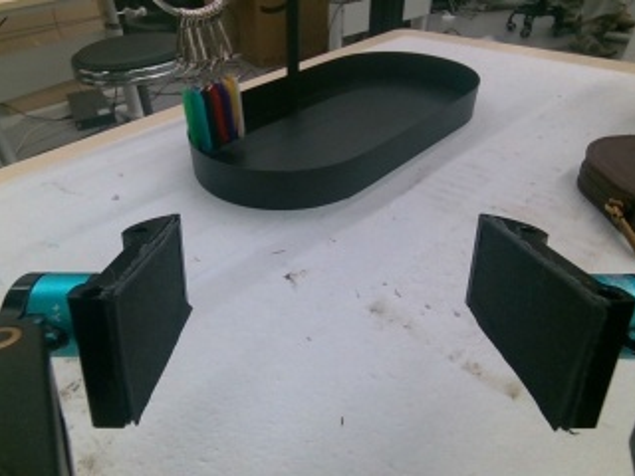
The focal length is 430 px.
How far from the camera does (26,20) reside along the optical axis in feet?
4.62

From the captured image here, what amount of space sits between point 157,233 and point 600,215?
28.9 centimetres

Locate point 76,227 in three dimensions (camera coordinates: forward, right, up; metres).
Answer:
(0.276, -0.160, 0.007)

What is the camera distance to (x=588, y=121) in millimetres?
397

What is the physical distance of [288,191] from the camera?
11.01 inches

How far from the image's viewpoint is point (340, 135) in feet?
1.24

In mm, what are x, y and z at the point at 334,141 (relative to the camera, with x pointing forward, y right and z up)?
(368, 14, 82)

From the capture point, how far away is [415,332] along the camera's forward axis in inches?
8.21

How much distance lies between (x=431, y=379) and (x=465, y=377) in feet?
0.05

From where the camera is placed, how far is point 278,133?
38.1cm

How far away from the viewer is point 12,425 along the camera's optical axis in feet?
0.15

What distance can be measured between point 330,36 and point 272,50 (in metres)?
0.46

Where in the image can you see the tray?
(423,119)

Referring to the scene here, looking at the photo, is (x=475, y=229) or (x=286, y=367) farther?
(x=475, y=229)

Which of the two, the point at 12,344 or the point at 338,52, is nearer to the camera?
the point at 12,344

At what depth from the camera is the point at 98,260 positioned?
0.25 meters

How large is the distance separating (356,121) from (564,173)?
17.3cm

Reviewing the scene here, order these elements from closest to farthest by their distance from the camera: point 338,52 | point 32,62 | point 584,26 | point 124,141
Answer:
point 124,141, point 338,52, point 32,62, point 584,26
